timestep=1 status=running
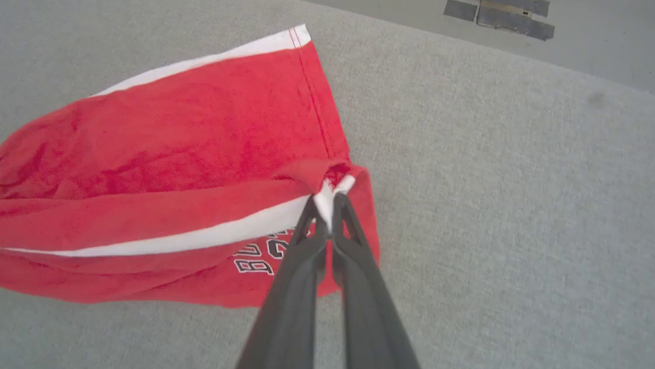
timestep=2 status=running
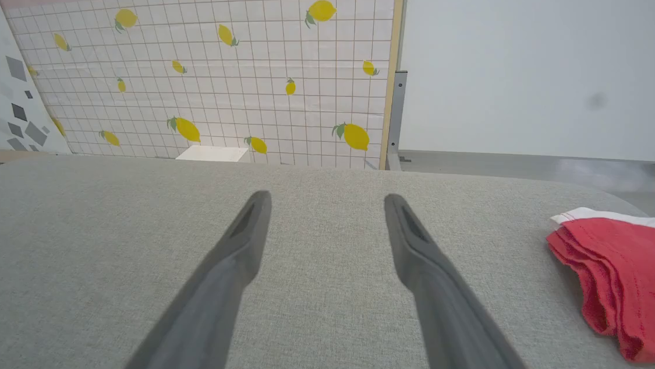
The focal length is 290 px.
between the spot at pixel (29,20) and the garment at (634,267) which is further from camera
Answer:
The spot at pixel (29,20).
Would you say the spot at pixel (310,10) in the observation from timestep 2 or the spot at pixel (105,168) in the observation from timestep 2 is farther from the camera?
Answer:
The spot at pixel (310,10) in the observation from timestep 2.
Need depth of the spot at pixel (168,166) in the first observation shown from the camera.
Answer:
0.234 m.
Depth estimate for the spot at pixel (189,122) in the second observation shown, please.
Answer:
0.979 m.
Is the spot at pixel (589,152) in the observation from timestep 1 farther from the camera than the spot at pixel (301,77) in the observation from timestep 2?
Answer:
No.
